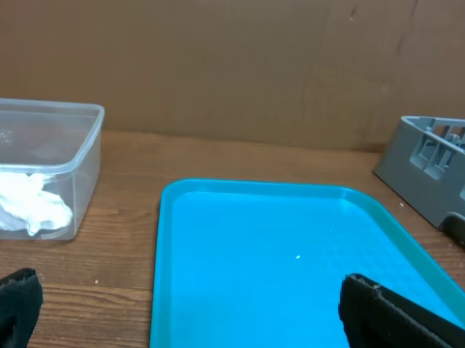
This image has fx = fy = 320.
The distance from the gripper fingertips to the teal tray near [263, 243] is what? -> 28.4 cm
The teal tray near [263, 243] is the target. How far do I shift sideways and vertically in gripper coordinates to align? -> right: 8.3 cm, down: 15.8 cm
